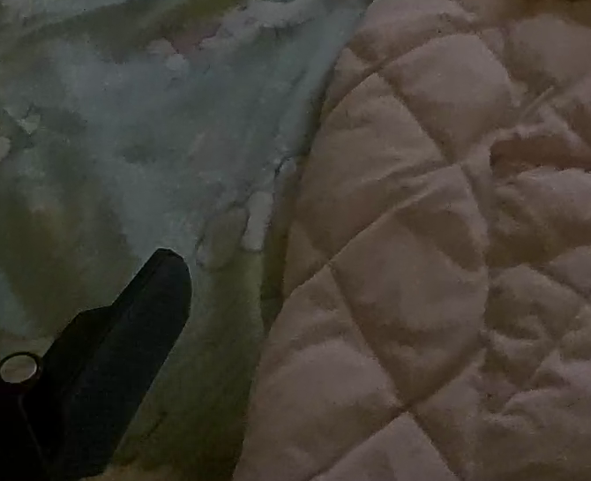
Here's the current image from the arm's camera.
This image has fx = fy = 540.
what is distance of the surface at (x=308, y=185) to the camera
I'd say 9.4 in.

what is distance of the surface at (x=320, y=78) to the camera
I'd say 11.8 in.

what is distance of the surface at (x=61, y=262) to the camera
I'd say 10.1 in.

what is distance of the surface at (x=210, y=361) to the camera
I'd say 9.0 in.

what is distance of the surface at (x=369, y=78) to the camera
I'd say 10.2 in.

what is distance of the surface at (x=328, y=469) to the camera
I'd say 7.0 in.

